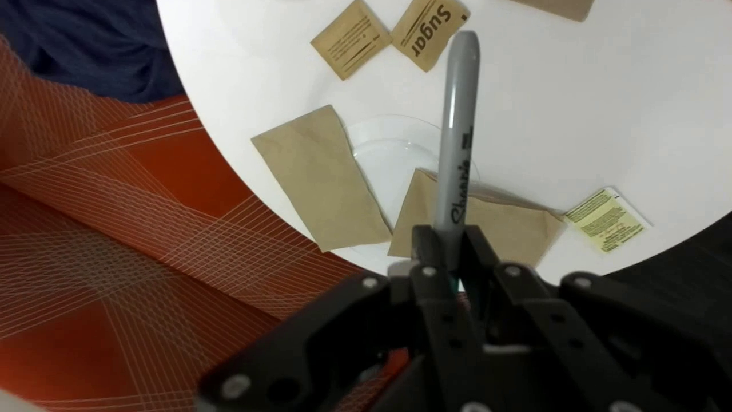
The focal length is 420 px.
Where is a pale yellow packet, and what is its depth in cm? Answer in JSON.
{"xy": [606, 218], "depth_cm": 42.1}
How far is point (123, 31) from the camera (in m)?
0.681
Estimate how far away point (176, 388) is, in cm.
84.8
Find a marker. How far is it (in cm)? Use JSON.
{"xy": [464, 59], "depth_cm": 14.1}
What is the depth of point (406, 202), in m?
0.440
